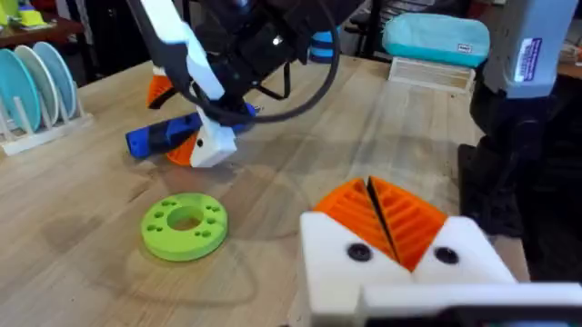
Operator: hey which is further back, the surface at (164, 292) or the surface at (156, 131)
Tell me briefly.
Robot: The surface at (156, 131), I'd say.
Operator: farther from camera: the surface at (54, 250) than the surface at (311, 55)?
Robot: No
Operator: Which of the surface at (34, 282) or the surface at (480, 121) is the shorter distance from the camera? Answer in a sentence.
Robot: That would be the surface at (34, 282).
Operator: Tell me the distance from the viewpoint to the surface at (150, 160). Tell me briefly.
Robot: Depth: 18.8 inches.
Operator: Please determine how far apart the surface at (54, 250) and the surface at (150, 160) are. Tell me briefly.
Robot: Best guess: 6.8 inches.
